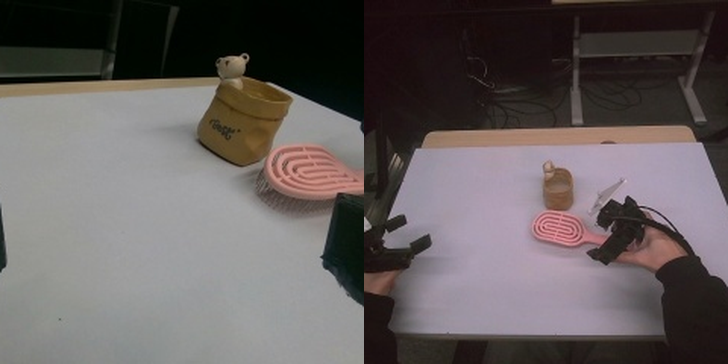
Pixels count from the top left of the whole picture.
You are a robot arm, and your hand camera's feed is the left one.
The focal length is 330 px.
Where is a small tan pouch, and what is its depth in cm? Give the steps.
Position in the image: (243, 120)
Endpoints: (214, 97), (279, 127)
Span in pixels = √((279 − 214)² + (127 − 97)²) = 72 px
Actual span ≈ 7.5 cm
Distance from the camera = focal length × actual span ÷ span in pixels = 330 × 7.5 ÷ 72 = 34.4 cm
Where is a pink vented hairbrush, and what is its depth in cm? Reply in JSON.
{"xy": [314, 173], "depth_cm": 31.0}
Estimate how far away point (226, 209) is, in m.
0.289
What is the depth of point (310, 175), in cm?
30.7
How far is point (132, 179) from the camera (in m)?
0.299
